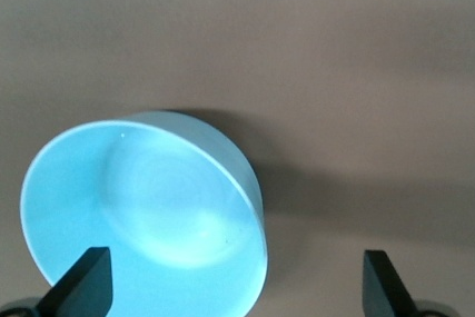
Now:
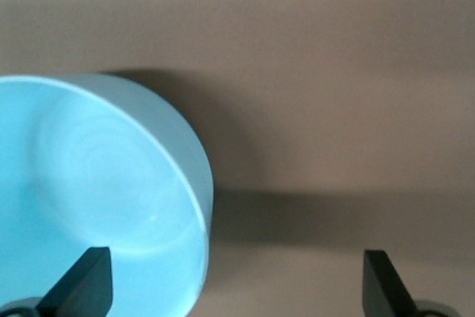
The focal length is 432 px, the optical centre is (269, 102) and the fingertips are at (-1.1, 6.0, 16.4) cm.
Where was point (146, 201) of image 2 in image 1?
[204, 215]
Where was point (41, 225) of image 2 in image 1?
[112, 240]
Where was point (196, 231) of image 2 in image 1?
[250, 237]
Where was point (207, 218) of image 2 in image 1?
[261, 224]
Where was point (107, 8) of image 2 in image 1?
[169, 52]
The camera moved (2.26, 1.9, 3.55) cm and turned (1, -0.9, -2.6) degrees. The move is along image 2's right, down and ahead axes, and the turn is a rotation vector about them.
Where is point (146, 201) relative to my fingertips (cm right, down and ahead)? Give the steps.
In image 1: (204, 215)
Lens distortion: small
Without the rotation = (204, 215) rotated by (-1, 0.9, 2.6) degrees = (205, 220)
Parallax in x = 205 - 146 = 59 px
Pixels from centre = 205 - 269 = -64 px
Depth = (focal length × move right - pixels from centre × move ahead) / parallax = (432 × 2.26 - (-64) × 3.55) / 59 = (976.32 - (-227.2)) / 59 = 1203.52 / 59 = 20.4 cm
Right of the camera = (x - centre x) × depth / focal length = (146 - 269) × 20.4 / 432 = -5.8 cm
Down from the camera = (y - centre y) × depth / focal length = (201 - 102) × 20.4 / 432 = 4.7 cm
Offset = (right, down, depth) - fingertips = (-5.8, 4.7, 20.4) - (-1.1, 6.0, 16.4) = (-4.7, -1.3, 4.0) cm
If I closed now, would that point be between the fingertips? no
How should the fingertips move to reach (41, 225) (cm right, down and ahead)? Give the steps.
In image 1: (112, 240)
Lens distortion: small
Without the rotation = (112, 240) rotated by (-1, 0.9, 2.6) degrees = (113, 240)
Parallax in x = 113 - 41 = 72 px
Pixels from centre = 113 - 269 = -156 px
Depth = (focal length × move right - pixels from centre × move ahead) / parallax = (432 × 2.26 - (-156) × 3.55) / 72 = (976.32 - (-553.8)) / 72 = 1530.12 / 72 = 21.3 cm
Right of the camera = (x - centre x) × depth / focal length = (41 - 269) × 21.3 / 432 = -11.2 cm
Down from the camera = (y - centre y) × depth / focal length = (225 - 102) × 21.3 / 432 = 6.1 cm
Offset = (right, down, depth) - fingertips = (-11.2, 6.1, 21.3) - (-1.1, 6.0, 16.4) = (-10.1, 0.1, 4.9) cm
If I closed now, would that point be between the fingertips? no
